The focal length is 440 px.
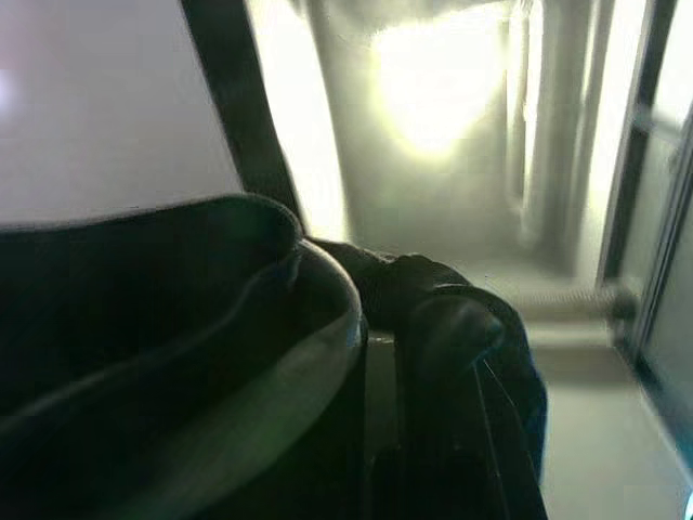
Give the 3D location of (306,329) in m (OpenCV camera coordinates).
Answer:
(-0.010, 0.015, 0.097)

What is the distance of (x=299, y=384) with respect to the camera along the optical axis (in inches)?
3.12

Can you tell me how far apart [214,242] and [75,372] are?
0.048 m

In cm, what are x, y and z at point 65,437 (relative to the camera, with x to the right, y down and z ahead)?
(-5.1, 3.2, 7.8)

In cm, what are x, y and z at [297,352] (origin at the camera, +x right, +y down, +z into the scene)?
(-1.0, 1.8, 8.4)

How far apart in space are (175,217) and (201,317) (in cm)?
3.2

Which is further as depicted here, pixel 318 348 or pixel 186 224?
pixel 186 224

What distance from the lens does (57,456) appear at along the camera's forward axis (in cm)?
7.6

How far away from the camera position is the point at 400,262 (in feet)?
0.377

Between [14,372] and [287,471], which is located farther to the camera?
[14,372]

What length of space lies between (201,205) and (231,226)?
12 millimetres

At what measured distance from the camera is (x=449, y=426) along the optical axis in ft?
0.217

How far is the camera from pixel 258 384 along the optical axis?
8.2cm

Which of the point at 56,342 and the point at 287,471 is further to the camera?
the point at 56,342

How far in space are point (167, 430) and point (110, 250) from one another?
62 millimetres

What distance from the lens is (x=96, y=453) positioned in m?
0.076

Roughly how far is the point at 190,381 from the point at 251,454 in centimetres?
2.2

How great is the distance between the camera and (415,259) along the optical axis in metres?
0.115

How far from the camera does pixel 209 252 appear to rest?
0.119 m

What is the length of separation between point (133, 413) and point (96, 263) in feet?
0.179

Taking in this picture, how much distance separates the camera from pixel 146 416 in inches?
3.18
